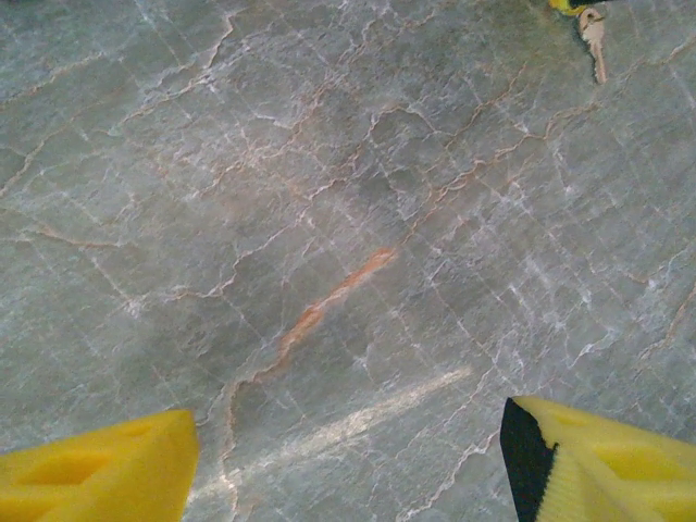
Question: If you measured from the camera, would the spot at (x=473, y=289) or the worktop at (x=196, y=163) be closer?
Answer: The worktop at (x=196, y=163), by the look of it.

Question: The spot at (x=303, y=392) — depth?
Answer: Roughly 149 mm from the viewpoint.

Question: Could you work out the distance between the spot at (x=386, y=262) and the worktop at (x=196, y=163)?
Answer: Roughly 74 mm in a straight line.

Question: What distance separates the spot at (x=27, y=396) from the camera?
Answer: Roughly 129 mm from the viewpoint.

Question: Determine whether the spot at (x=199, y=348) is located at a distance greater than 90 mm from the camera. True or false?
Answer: true

